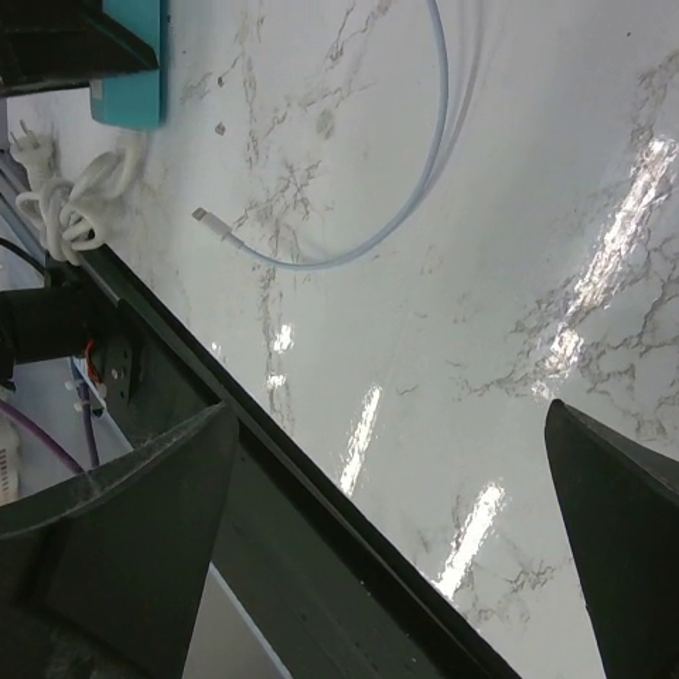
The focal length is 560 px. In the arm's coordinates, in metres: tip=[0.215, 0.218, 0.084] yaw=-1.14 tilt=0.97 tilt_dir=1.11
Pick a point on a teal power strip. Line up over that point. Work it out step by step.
Teal power strip: at (130, 102)
Where the gripper would land: (530, 371)
Offset right in the picture: about -0.269 m
Offset up in the picture: about 0.137 m
Picture right, in the arm's axes = (cos(yaw), sin(yaw)) = (cos(-1.14), sin(-1.14)) = (0.418, -0.909)
Picture up, in the arm's axes = (-sin(yaw), cos(yaw)) = (0.909, 0.418)
Move = offset right * picture right + offset up * picture up = -0.269 * (0.418, -0.909) + 0.137 * (0.909, 0.418) = (0.012, 0.302) m
Target = tip + move = (0.215, 0.218) + (0.012, 0.302) = (0.227, 0.520) m
Length of the move = sqrt(0.012^2 + 0.302^2) = 0.302 m
Lined up before moving (within 0.02 m)? 0.302 >= 0.02, so no
